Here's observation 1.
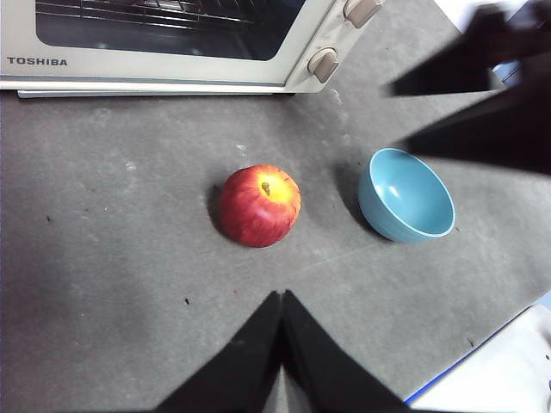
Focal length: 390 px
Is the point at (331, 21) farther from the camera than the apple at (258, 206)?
yes
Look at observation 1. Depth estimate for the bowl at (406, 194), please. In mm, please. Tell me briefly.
Close to 506 mm.
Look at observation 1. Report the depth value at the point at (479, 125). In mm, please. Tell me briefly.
Somewhere near 201 mm.
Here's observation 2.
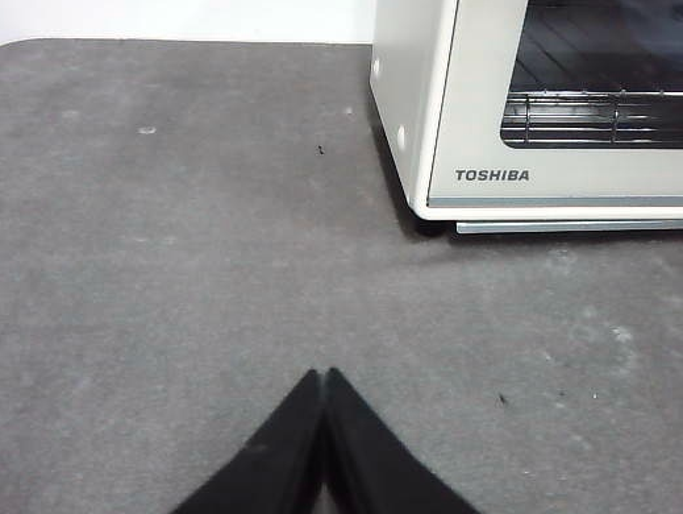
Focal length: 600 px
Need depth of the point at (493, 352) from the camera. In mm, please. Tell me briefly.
303 mm, roughly.
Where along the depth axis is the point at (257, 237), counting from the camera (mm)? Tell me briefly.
371 mm.
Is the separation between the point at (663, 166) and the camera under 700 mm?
yes
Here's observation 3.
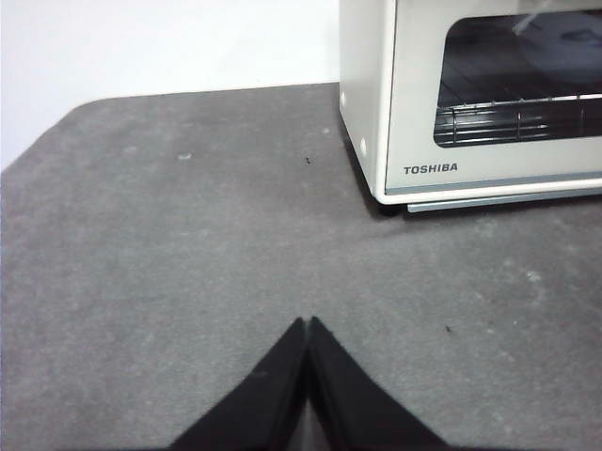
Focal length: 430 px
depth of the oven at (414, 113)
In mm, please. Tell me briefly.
303 mm from the camera.
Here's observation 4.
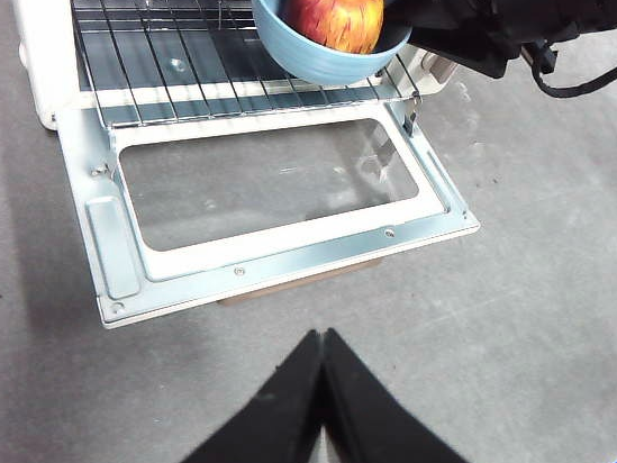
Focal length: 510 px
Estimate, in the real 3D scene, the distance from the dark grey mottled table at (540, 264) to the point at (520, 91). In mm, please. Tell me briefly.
It's about 251 mm.
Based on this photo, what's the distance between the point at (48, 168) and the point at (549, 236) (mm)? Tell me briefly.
approx 449 mm
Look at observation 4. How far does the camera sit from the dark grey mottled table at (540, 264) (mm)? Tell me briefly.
I'd say 478 mm.
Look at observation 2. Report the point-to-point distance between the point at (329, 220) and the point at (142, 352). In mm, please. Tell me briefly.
Just about 153 mm.
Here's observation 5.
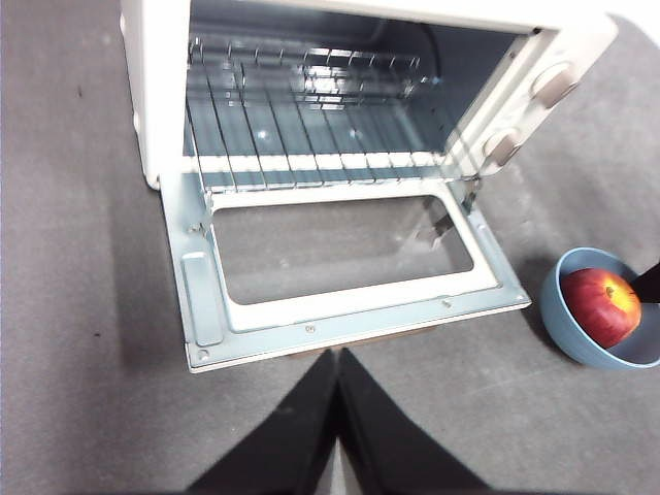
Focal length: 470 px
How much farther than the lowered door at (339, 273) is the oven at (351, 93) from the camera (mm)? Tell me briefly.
The oven at (351, 93) is farther by 100 mm.
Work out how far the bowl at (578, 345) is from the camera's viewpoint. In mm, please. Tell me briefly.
It's about 416 mm away.
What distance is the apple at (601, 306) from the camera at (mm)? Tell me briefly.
It's 414 mm away.
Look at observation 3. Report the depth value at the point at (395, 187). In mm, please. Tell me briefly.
Around 340 mm.
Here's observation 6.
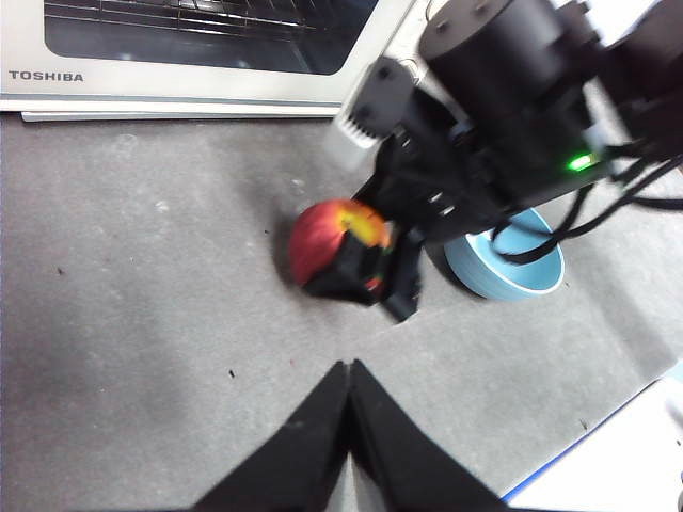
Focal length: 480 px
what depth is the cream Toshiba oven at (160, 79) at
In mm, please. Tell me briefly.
Approximately 352 mm.
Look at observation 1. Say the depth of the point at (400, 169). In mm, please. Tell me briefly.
Close to 496 mm.
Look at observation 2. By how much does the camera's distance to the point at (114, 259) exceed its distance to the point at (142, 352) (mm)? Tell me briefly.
The point at (114, 259) is 59 mm farther back.
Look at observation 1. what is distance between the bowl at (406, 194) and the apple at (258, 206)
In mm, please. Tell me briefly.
That's roughly 250 mm.
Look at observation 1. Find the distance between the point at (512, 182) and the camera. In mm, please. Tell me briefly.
Somewhere near 703 mm.
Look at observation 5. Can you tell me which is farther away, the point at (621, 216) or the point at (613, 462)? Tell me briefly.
The point at (621, 216), by depth.
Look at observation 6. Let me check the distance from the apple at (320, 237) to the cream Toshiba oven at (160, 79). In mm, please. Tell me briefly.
Just about 169 mm.
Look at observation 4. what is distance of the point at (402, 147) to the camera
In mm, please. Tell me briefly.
It's about 462 mm away.
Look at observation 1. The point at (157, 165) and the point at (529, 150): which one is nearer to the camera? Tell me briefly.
The point at (529, 150) is the nearer one.
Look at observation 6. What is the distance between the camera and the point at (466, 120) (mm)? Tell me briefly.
Somewhere near 261 mm.
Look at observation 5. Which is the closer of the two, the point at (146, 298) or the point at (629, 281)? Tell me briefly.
The point at (146, 298) is nearer.
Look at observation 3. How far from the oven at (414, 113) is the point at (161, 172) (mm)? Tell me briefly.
291 mm
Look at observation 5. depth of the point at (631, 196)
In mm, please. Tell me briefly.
646 mm.
